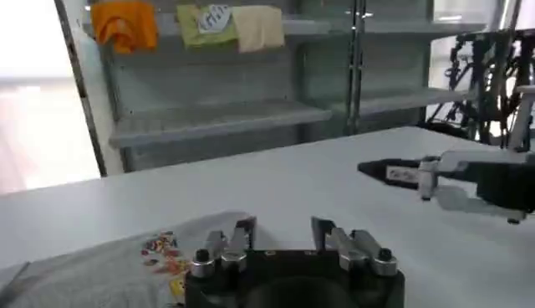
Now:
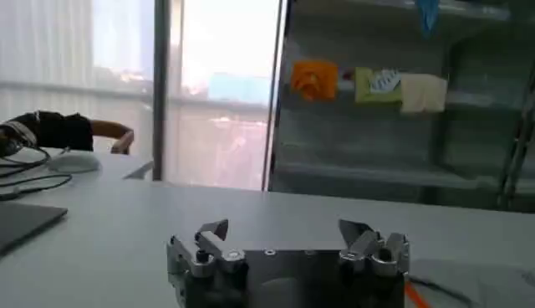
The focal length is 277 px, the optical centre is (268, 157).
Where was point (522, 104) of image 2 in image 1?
[352, 27]
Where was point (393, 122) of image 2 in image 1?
[250, 65]
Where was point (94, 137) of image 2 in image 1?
out of view
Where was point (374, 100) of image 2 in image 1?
[206, 43]
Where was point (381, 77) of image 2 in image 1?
[209, 14]
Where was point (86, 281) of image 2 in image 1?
out of view
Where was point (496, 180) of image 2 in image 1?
[344, 106]
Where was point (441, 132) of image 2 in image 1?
[299, 68]
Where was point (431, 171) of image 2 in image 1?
[291, 109]
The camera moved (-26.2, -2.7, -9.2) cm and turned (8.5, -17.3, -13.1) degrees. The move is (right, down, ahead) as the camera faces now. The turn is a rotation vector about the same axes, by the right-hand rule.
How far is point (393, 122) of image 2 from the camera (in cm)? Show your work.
In image 1: (250, 65)
Lens distortion: small
Corrected for the turn = (250, 65) rotated by (-8.5, 17.3, 13.1) degrees = (350, 114)
Parallax in x = 350 − 393 = -43 px
Pixels from centre = 350 − 268 = 82 px
Depth = (focal length × move right − pixels from centre × move ahead) ÷ parallax = (277 × (-26.2) − 82 × (-9.2)) ÷ (-43) = (-7257.4 − (-754.4)) ÷ (-43) = -6503 ÷ (-43) = 151.2 cm
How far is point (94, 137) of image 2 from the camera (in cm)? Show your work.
In image 1: out of view, so can't triangulate
Estimated depth ≈ 167.7 cm
